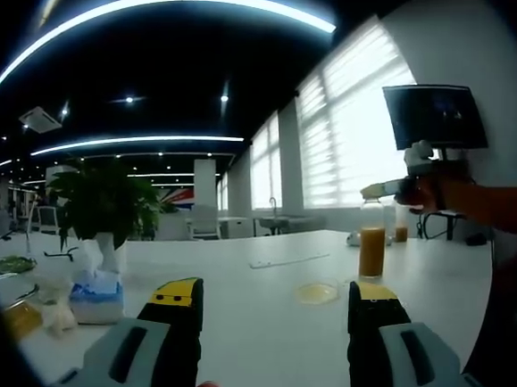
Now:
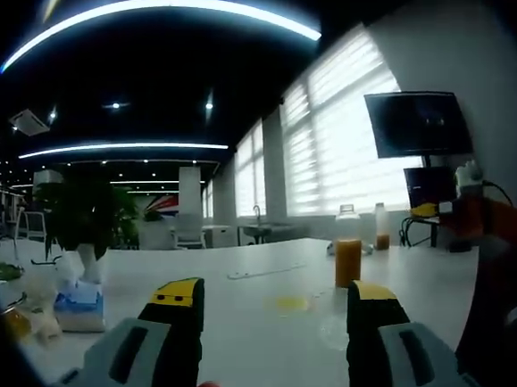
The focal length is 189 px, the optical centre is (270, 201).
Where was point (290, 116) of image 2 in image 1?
[306, 108]
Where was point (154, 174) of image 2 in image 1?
[168, 167]
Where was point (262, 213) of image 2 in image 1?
[279, 205]
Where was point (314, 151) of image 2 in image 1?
[331, 143]
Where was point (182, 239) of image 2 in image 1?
[198, 231]
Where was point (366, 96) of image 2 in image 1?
[384, 88]
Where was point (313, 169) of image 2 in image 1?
[330, 161]
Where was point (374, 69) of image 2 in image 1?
[390, 62]
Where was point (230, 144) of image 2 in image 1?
[246, 137]
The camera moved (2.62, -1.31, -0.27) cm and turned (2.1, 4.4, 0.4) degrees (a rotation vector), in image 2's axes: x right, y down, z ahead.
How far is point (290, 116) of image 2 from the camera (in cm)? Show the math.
Match in image 1: (306, 108)
Lens distortion: too large to triangulate
Depth by eye: about 240.5 cm
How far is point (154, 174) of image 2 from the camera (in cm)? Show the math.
Match in image 1: (168, 167)
Lens distortion: too large to triangulate
Depth by eye: about 466.3 cm
